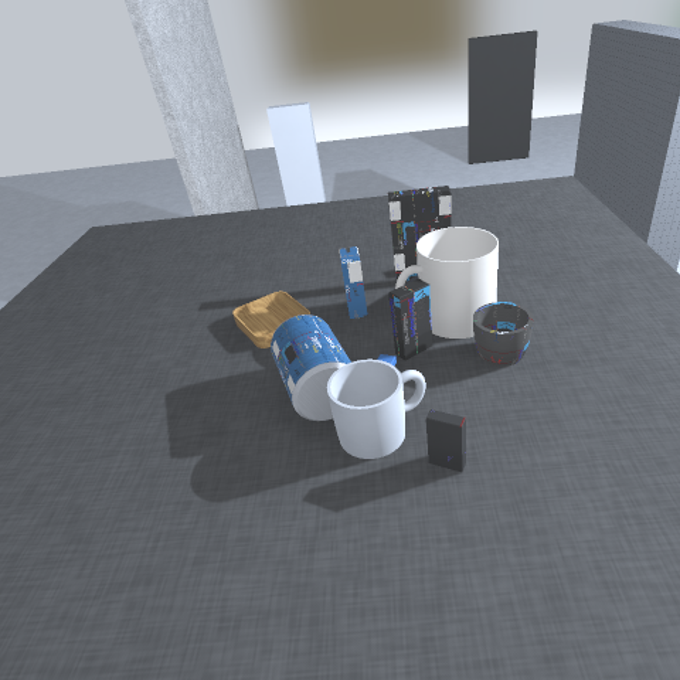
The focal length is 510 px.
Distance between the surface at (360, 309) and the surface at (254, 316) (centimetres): 16
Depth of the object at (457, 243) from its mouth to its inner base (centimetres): 11
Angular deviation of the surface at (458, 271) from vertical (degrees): 0
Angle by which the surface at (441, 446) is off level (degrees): 90
